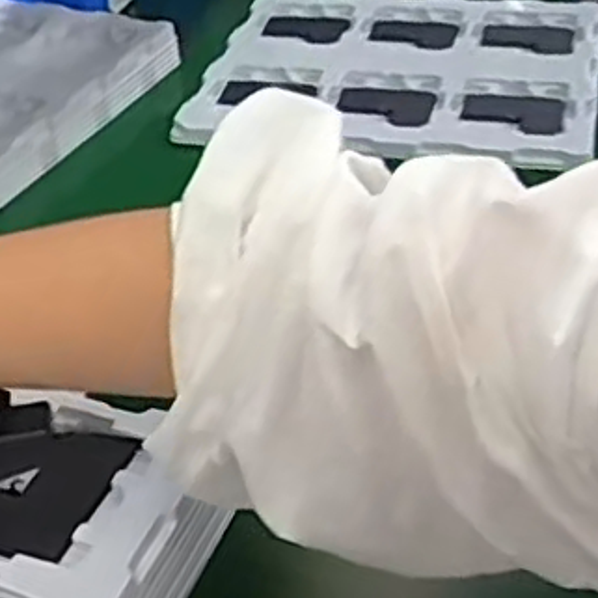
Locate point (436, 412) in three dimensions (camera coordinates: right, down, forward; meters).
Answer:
(0.044, 0.036, 0.337)

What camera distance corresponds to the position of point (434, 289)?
0.331 m

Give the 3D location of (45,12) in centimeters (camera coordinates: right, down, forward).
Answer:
(-24.1, -27.3, 100.4)

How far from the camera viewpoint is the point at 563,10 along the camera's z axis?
0.968 metres

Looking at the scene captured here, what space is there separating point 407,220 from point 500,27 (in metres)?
0.664

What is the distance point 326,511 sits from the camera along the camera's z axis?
36.4 centimetres

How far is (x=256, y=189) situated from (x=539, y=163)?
0.465 metres

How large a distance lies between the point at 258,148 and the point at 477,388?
11.5 cm

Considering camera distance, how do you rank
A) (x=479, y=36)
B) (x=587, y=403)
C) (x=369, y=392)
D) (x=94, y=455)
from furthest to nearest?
(x=479, y=36) → (x=94, y=455) → (x=369, y=392) → (x=587, y=403)

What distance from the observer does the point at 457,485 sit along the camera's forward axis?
0.352 meters

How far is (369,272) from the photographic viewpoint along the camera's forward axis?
33.7cm

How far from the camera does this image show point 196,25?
3.921 ft

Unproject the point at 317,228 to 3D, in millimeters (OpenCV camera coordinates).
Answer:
(6, -23, 352)

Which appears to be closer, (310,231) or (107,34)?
(310,231)

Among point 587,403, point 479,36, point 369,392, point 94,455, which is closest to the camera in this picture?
point 587,403

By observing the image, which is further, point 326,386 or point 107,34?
point 107,34

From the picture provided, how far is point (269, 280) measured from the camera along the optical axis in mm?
342

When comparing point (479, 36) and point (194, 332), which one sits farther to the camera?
point (479, 36)

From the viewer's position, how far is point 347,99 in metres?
0.880

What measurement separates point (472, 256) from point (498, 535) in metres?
0.103

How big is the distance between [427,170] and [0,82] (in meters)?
0.605

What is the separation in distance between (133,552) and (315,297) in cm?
17.2

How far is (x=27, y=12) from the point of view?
3.313ft
